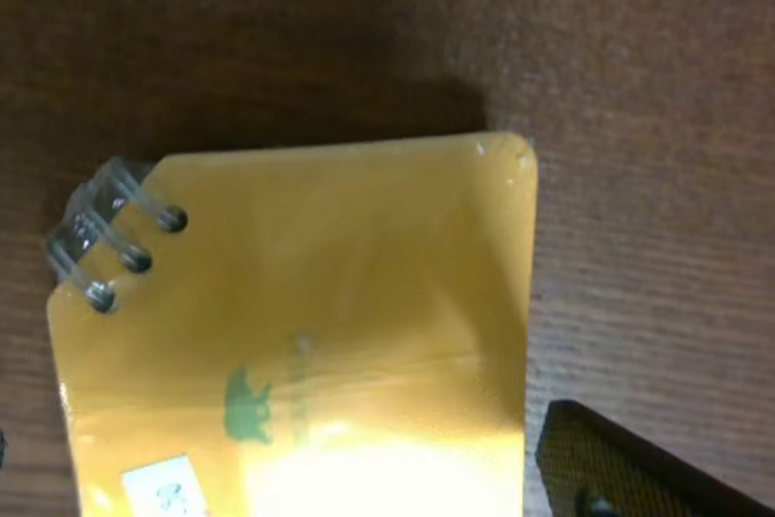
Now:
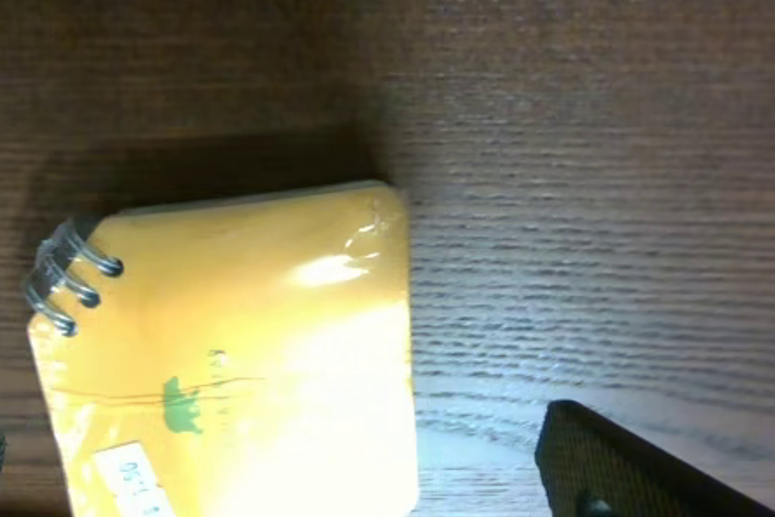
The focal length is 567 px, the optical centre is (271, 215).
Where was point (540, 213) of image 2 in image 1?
[658, 324]
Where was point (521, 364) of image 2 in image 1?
hidden
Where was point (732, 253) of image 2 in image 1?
out of view
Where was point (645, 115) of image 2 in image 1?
out of view
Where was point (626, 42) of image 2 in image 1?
out of view
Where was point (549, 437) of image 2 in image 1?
on the gripper
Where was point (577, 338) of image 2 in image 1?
hidden
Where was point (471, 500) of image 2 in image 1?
out of view
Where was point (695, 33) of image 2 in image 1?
out of view
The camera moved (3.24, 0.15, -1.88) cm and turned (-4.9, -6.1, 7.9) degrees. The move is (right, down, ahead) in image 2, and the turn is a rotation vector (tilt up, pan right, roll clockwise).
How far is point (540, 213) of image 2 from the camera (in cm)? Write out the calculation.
Same point in image 1: (658, 324)
Lens distortion: small
Without the rotation = (658, 324) rotated by (4.9, 6.1, -7.9) degrees = (759, 219)
Shift in x = 759 - 540 = 219 px
Pixels from centre = 759 - 271 = 488 px
Depth = (focal length * move right - pixels from centre * move ahead) / shift = (567 * 3.24 - 488 * (-1.88)) / 219 = (1837.08 - (-917.44)) / 219 = 2754.52 / 219 = 12.6 cm
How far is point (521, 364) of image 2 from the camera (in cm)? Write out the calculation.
Same point in image 1: hidden, so can't triangulate
Depth by eye ~ 13.7 cm
